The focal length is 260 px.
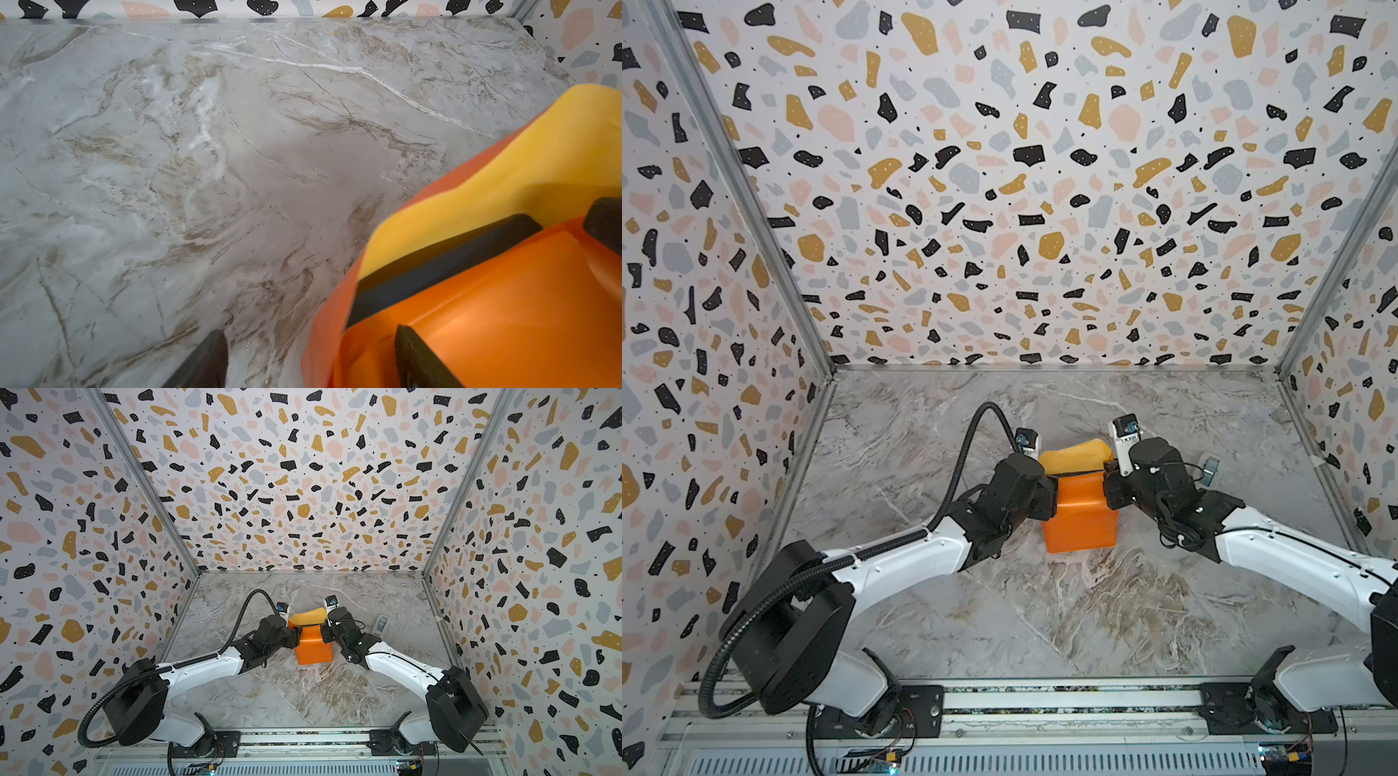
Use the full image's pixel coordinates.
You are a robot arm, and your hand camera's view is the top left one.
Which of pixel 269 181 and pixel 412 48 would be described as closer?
pixel 269 181

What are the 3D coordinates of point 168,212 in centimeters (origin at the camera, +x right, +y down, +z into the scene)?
(-13.1, 1.6, 23.5)

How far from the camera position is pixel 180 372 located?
72 mm

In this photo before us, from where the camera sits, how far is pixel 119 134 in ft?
0.866

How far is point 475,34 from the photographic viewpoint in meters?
0.480

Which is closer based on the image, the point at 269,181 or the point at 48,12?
the point at 269,181

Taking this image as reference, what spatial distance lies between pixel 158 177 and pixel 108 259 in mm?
78

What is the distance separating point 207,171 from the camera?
260 millimetres

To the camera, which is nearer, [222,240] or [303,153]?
[222,240]

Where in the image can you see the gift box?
(447, 264)

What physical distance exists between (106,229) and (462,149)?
15.75 inches

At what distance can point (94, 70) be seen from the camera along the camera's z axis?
298mm

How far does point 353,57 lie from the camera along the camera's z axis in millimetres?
387

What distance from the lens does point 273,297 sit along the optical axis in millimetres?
217

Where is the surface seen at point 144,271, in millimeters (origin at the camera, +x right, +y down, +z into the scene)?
(-137, 60, 210)

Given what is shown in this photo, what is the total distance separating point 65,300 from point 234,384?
0.141 metres

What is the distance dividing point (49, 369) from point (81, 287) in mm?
50

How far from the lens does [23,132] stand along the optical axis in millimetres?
249
